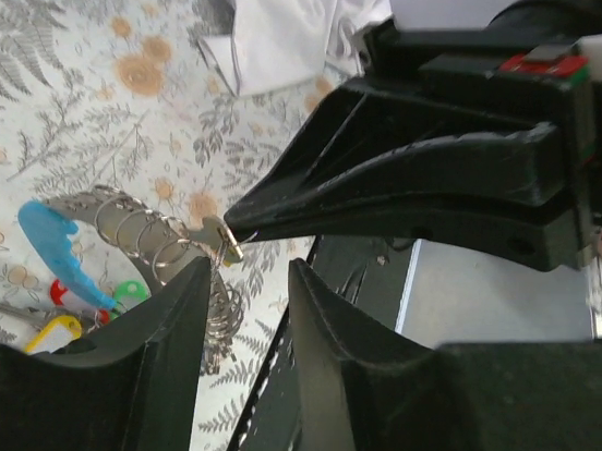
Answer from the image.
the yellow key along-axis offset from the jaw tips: 3.6cm
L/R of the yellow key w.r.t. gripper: left
